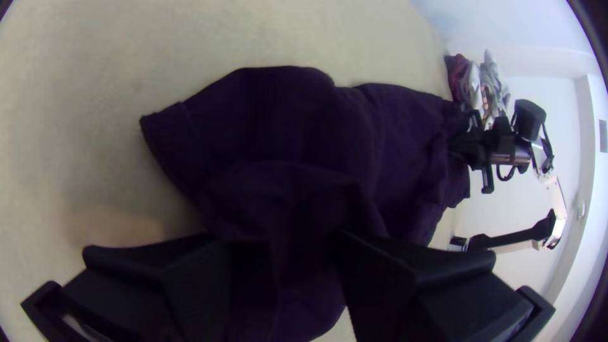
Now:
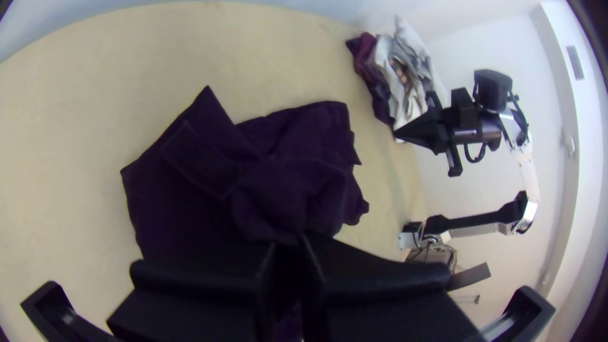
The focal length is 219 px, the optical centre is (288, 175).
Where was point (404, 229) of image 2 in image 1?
[451, 242]
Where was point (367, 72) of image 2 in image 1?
[458, 89]
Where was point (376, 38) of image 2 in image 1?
[470, 63]
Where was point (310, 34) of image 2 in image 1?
[428, 37]
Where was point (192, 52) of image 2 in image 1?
[373, 1]
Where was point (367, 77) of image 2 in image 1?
[456, 93]
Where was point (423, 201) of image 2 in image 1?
[464, 222]
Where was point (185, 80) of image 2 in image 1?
[373, 23]
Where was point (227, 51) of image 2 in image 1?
[393, 19]
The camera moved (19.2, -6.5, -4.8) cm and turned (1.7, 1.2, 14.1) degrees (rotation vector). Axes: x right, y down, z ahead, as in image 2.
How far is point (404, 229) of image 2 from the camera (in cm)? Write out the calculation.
Same point in image 1: (451, 242)
Lens distortion: too large to triangulate
Depth by eye ≈ 57.8 cm
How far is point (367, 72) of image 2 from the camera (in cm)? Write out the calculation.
Same point in image 1: (458, 89)
Lens distortion: too large to triangulate
Depth by eye ≈ 51.8 cm
